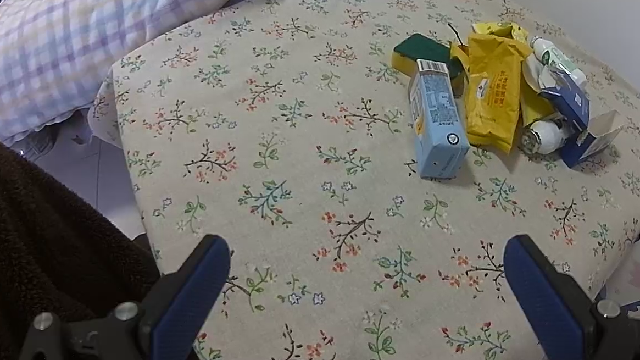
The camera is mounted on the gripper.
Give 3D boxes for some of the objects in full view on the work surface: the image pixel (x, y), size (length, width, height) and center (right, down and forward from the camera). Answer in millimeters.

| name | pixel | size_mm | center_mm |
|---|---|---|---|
| light blue carton | [441, 144] | [112, 37, 53] | [106, -56, 307] |

